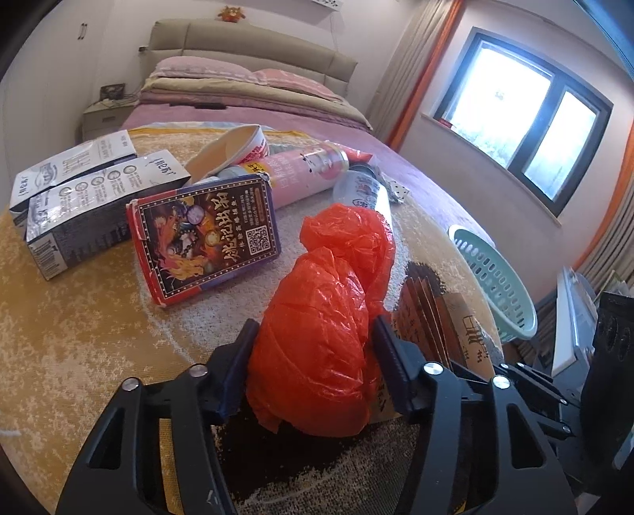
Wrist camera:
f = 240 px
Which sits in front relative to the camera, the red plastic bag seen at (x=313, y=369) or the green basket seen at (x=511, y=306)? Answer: Weighing the red plastic bag seen at (x=313, y=369) against the green basket seen at (x=511, y=306) for camera distance, the nearer is the red plastic bag.
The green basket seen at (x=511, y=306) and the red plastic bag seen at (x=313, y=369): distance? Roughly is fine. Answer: The distance from the green basket seen at (x=511, y=306) to the red plastic bag seen at (x=313, y=369) is 56 cm.
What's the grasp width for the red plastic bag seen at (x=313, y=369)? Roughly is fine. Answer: To fit around the red plastic bag seen at (x=313, y=369), the fingers should spread 4 cm.
